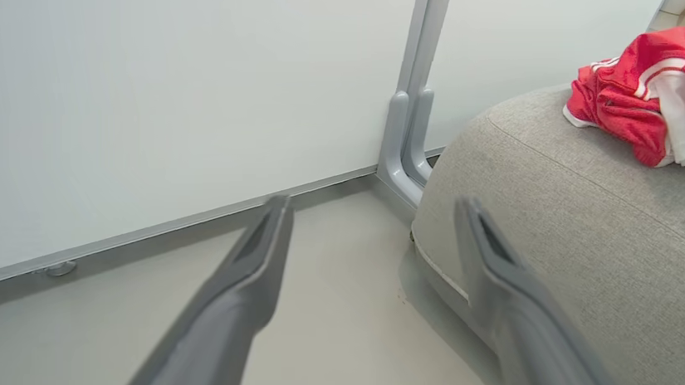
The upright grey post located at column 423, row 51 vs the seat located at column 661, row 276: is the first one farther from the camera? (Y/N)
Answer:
Y
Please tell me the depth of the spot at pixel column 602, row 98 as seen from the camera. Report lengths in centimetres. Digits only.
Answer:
39.0
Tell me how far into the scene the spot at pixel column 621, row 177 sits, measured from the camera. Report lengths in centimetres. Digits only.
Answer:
37.1
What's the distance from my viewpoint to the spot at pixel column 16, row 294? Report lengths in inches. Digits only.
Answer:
20.3
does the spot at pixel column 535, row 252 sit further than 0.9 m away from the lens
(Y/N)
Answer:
N
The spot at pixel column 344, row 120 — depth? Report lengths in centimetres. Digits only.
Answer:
65.6
